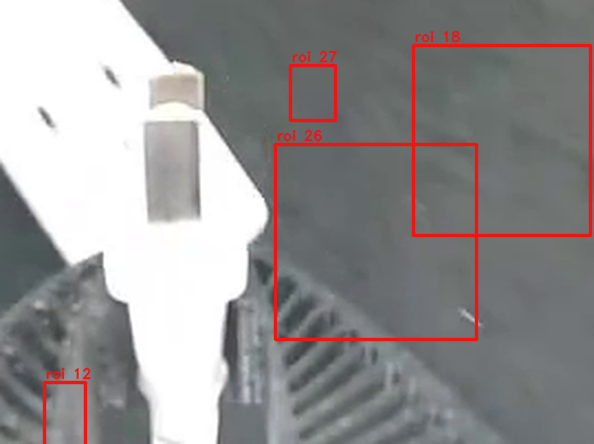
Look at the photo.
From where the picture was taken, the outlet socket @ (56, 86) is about 14.5 cm away.
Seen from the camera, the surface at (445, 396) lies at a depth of 10.2 cm.
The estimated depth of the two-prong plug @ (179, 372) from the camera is 12.1 cm.
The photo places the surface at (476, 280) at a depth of 17.6 cm.
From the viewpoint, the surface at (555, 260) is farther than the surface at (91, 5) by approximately 2.9 cm.
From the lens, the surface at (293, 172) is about 17.2 cm away.
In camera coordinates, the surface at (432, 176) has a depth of 17.6 cm.
